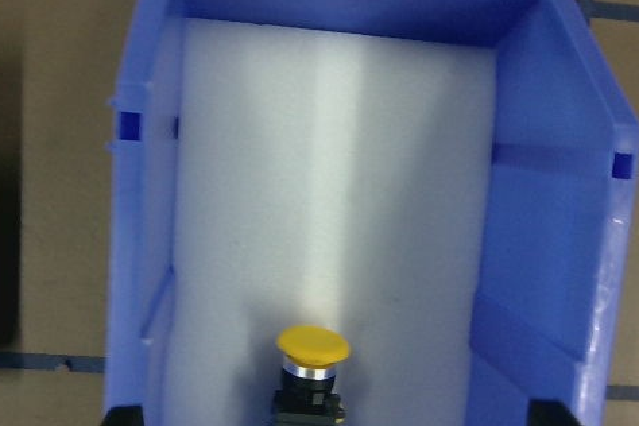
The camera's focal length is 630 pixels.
Is the white foam positioned to the left or right of the gripper in this frame? right
Seen from my wrist camera, is the white foam above or below my line, and how far in cm? 5.9 up
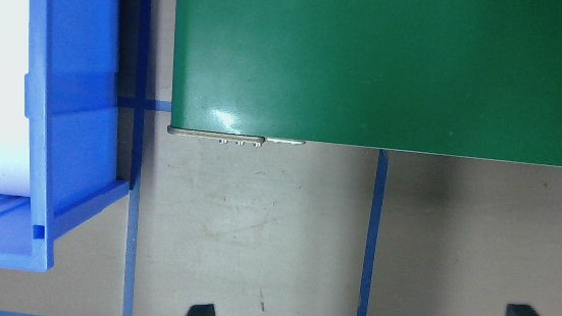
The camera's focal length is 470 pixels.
Is the long green conveyor belt positioned to the left or right of the gripper in this frame? right
Seen from my wrist camera, is the long green conveyor belt above or below my line, and how far in cm? 10.3 up
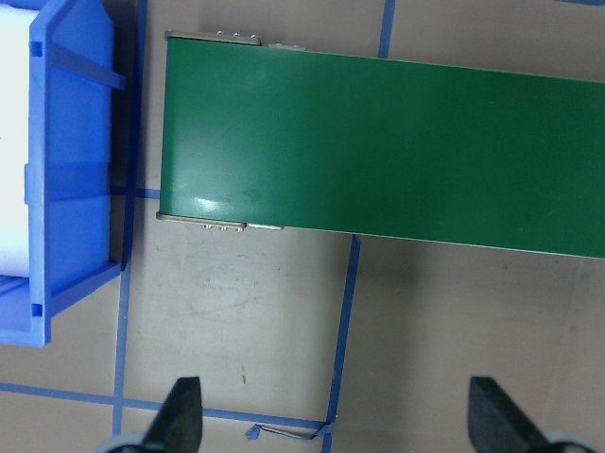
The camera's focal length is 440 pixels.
Is the long green conveyor belt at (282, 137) positioned to the left or right of the gripper in this frame? left
Seen from my wrist camera, is the long green conveyor belt above or below my line, and how far in cm? 11.1 up
